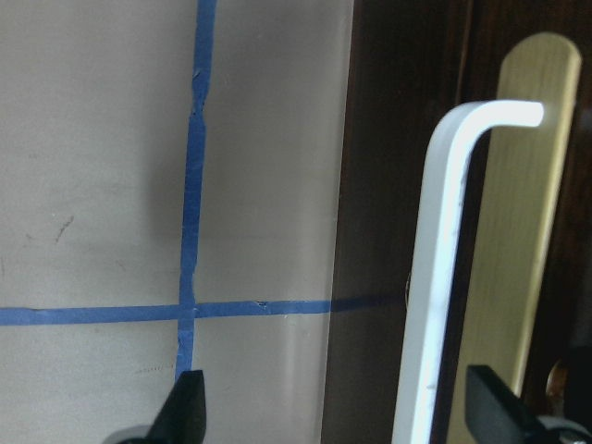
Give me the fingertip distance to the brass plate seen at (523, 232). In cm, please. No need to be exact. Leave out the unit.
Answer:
8
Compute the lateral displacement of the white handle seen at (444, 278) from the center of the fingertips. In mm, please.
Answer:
right 35
